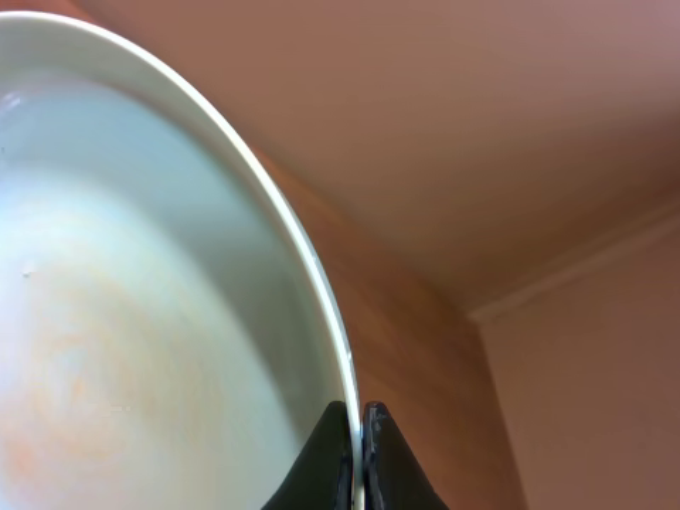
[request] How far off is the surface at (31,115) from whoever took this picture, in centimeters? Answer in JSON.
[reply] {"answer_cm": 12.7}
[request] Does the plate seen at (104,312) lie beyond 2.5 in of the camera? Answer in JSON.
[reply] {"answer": true}
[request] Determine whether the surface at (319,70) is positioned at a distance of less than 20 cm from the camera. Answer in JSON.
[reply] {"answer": false}
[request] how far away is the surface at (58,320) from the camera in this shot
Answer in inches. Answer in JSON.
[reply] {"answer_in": 5.4}
